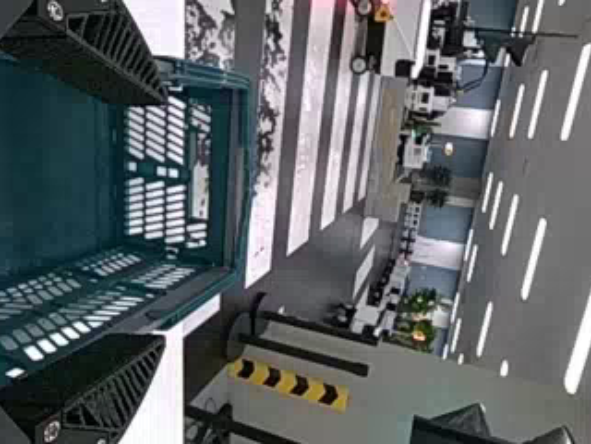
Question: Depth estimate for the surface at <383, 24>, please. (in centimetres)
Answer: 397.5 cm

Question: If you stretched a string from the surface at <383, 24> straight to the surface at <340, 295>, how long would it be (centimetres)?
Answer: 371.7 cm

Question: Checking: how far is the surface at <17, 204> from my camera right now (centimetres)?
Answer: 33.9 cm

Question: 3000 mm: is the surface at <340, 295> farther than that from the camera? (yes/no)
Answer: Yes

